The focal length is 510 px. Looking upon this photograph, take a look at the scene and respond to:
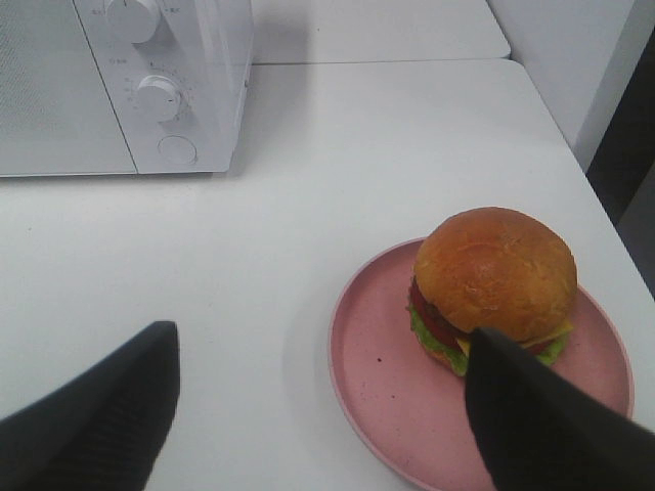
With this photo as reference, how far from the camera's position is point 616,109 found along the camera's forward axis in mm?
519

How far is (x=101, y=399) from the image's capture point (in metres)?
0.081

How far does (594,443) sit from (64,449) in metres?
0.073

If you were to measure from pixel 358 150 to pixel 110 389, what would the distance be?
1.602 ft

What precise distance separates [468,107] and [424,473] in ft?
1.386

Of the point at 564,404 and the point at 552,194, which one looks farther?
the point at 552,194

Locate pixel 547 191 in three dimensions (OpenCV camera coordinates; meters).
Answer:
(0.215, -0.034, 0.507)

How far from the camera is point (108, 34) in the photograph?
40.6cm

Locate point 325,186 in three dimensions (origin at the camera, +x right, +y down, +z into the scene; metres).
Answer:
(-0.002, -0.041, 0.516)

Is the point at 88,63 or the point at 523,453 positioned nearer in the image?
the point at 523,453

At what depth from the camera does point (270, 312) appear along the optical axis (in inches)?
16.29

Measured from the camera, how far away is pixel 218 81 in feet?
1.502

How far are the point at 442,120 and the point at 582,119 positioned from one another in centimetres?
14.4

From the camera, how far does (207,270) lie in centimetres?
44.5

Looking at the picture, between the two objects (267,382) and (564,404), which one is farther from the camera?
(267,382)

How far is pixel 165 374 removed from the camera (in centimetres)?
10.7

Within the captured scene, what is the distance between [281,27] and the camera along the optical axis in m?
0.752

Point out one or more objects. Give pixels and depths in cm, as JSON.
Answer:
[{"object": "pink plate", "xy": [384, 373], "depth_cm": 37.2}, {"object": "burger", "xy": [493, 281], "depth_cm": 32.2}]
